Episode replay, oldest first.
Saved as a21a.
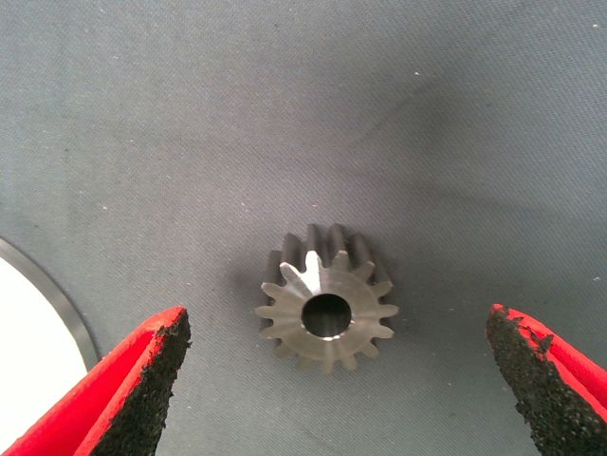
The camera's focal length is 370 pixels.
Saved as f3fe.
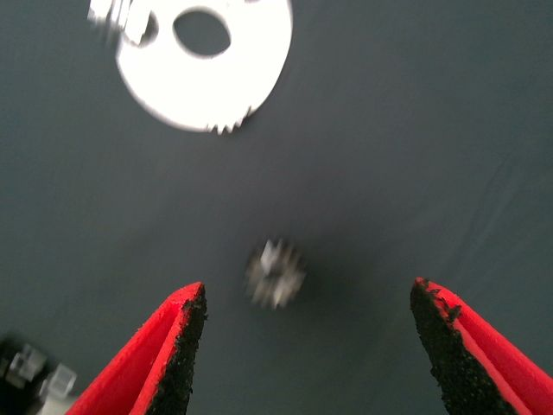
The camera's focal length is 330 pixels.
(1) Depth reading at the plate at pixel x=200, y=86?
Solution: About 26.9 cm from the camera.
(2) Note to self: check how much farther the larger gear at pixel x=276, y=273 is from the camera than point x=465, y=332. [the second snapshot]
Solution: 22.1 cm.
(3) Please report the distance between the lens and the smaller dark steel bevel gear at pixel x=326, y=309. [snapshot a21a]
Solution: The smaller dark steel bevel gear at pixel x=326, y=309 sits about 12.2 cm away.
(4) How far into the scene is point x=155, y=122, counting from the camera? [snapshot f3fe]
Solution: Estimated at 27.4 cm.
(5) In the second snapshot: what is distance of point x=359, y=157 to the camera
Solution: It's about 29.3 cm away.
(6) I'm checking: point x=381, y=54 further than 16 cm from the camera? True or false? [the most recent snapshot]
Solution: True.
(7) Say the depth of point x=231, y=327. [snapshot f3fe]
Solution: Approximately 29.2 cm.
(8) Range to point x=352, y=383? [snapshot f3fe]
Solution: The depth is 31.5 cm.
